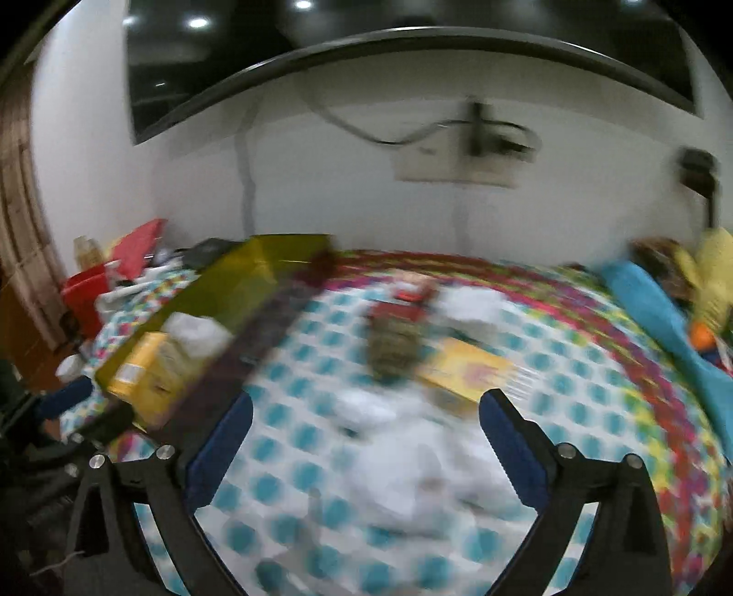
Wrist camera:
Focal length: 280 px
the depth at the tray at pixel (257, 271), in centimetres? 43.6
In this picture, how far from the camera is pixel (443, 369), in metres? 0.207
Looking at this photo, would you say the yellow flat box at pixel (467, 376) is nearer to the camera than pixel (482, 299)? Yes
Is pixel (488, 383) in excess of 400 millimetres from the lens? No
